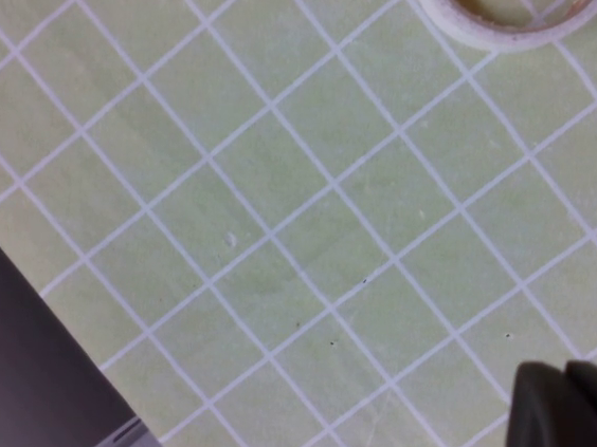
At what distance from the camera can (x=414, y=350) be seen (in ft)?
1.038

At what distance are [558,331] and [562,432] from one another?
0.786ft

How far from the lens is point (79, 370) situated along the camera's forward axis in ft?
2.142

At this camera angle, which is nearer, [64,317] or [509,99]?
[509,99]

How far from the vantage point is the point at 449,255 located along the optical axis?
311mm

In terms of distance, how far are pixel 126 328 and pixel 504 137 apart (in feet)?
0.677

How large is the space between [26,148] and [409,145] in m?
0.185

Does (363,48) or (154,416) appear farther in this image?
(154,416)

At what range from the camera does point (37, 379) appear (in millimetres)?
601

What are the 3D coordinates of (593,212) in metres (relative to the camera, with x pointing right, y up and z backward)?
(0.140, 0.005, -0.306)

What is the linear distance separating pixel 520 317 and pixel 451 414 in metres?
0.059

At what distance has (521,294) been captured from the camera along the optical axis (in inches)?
12.25

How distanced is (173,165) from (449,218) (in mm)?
136

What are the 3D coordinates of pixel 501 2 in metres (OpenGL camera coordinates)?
(0.093, 0.102, -0.299)

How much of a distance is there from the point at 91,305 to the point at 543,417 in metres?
0.266

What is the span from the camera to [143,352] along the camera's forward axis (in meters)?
0.323

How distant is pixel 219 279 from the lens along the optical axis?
318mm

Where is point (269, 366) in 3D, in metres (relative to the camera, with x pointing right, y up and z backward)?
(-0.015, -0.072, -0.321)

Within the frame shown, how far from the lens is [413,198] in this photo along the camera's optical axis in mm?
309

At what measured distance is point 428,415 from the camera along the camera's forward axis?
319mm
